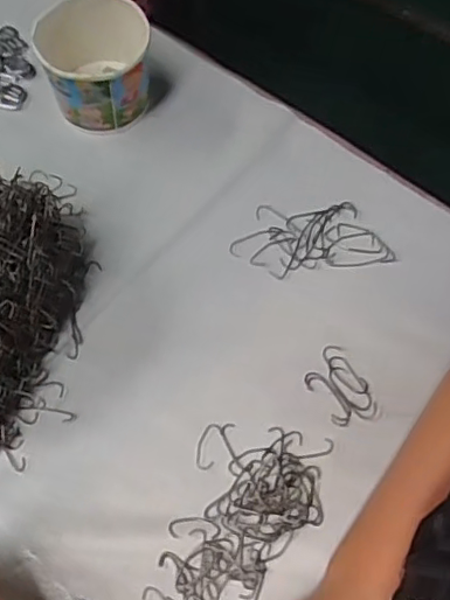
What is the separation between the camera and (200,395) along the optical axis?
18.18 inches

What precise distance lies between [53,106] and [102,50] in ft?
0.215

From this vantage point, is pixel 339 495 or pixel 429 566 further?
pixel 339 495

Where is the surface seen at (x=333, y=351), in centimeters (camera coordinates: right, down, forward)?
(7.8, 3.7, 47.8)

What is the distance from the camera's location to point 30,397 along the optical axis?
449 mm

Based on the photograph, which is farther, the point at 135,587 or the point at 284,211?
the point at 284,211

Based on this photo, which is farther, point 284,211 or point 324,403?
point 284,211

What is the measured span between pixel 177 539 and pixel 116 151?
1.042 ft

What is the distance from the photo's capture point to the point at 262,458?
0.443 meters

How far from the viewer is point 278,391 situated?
18.34 inches

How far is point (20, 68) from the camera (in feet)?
1.930

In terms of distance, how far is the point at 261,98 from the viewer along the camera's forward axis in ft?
1.885

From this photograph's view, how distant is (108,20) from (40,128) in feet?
0.353

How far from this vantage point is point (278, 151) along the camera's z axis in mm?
556

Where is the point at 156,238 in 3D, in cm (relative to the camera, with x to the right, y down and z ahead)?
(-5.5, -4.9, 52.0)

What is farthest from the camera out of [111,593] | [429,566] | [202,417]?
[202,417]

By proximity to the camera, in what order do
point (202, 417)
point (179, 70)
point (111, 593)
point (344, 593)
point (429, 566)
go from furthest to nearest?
1. point (179, 70)
2. point (202, 417)
3. point (111, 593)
4. point (344, 593)
5. point (429, 566)

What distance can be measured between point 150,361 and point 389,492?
7.18 inches

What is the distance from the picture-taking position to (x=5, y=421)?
44.5cm

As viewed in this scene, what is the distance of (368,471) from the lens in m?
0.440

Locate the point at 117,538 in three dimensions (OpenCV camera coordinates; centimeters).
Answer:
(-6.9, 15.4, 41.8)

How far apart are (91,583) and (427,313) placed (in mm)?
297
